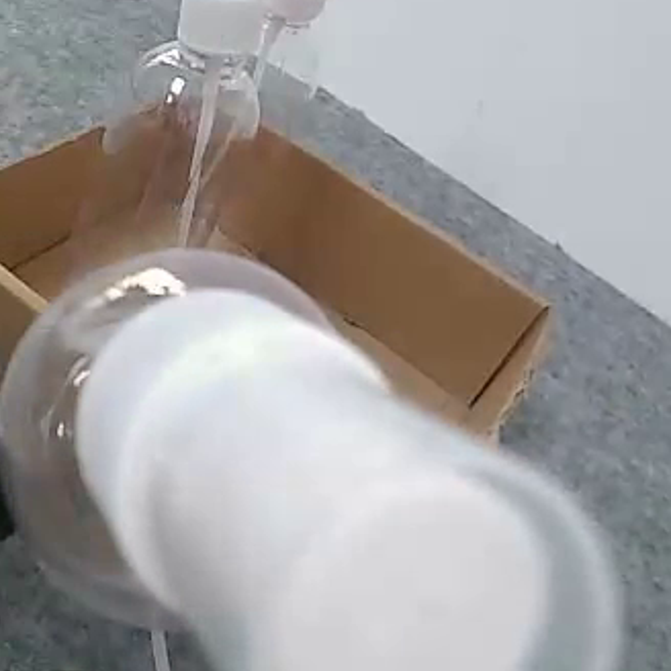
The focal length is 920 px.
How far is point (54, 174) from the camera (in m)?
0.305
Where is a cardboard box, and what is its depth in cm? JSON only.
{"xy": [444, 303], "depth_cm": 33.8}
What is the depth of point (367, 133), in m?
0.502
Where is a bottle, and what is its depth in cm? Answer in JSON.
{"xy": [181, 129], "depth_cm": 27.4}
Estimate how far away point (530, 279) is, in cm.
44.0
